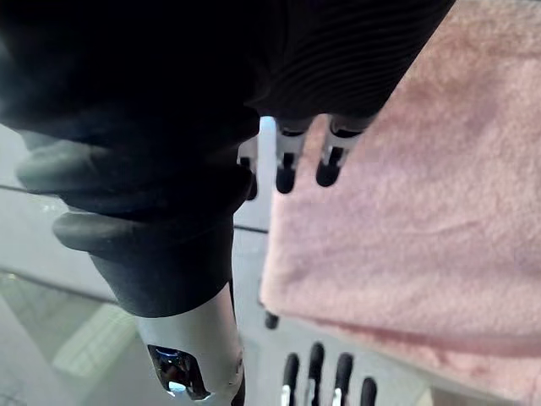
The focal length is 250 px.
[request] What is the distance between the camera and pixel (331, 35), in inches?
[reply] Maybe 2.4in.
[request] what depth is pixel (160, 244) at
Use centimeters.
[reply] 6.8cm, roughly.
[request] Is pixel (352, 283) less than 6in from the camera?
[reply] No.
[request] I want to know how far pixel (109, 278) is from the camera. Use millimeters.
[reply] I'd say 77mm.
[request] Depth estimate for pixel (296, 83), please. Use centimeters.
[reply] I'd say 7.7cm.
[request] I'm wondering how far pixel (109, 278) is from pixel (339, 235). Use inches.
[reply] That's roughly 9.4in.
